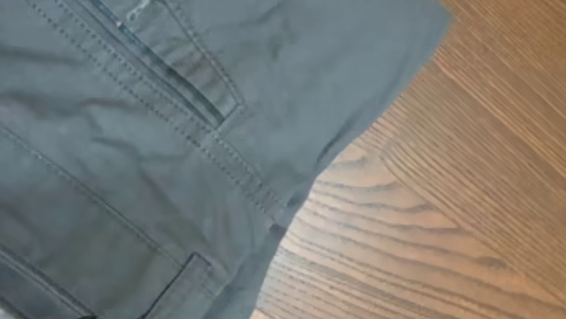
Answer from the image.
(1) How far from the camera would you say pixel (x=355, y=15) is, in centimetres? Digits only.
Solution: 28
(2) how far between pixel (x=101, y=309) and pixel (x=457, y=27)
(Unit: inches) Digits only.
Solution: 12
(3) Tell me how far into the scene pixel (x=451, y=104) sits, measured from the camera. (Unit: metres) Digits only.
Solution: 0.39
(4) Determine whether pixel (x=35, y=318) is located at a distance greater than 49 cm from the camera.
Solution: no
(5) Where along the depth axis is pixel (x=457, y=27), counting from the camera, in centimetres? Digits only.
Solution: 39
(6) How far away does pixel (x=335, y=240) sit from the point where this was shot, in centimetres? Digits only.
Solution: 36
